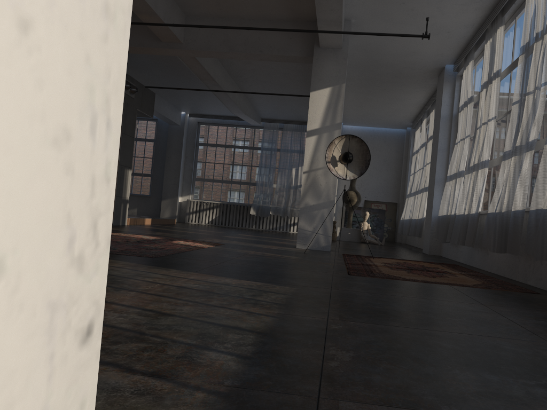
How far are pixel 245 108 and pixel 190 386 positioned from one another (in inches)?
527

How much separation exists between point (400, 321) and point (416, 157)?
40.5 ft

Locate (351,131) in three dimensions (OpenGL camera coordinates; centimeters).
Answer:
(208, 302, -1692)

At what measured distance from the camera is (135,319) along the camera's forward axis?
2.06m

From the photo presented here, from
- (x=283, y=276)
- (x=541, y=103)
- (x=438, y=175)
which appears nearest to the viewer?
(x=283, y=276)

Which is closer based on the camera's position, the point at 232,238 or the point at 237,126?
the point at 232,238

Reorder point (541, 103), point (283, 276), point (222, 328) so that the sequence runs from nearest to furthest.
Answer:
1. point (222, 328)
2. point (283, 276)
3. point (541, 103)

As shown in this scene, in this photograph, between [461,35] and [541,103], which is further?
[461,35]

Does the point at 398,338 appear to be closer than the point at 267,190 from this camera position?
Yes

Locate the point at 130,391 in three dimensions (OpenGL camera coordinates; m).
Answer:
(-0.44, -0.47, -1.27)

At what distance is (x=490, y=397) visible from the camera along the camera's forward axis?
1465 mm

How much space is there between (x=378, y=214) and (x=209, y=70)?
8604 mm

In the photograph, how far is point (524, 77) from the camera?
585 cm

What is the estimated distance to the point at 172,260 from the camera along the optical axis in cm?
448

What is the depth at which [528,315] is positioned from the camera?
3112mm

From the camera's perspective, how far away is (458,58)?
369 inches

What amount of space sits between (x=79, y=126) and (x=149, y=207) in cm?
1803

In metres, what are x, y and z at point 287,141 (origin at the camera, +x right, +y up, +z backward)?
(-0.22, 2.63, -16.90)

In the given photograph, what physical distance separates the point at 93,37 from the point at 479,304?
3506mm

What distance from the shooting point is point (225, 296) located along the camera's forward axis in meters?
2.84

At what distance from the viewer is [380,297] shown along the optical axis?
3.35m

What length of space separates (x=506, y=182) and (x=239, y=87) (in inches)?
348

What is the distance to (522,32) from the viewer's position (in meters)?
6.52
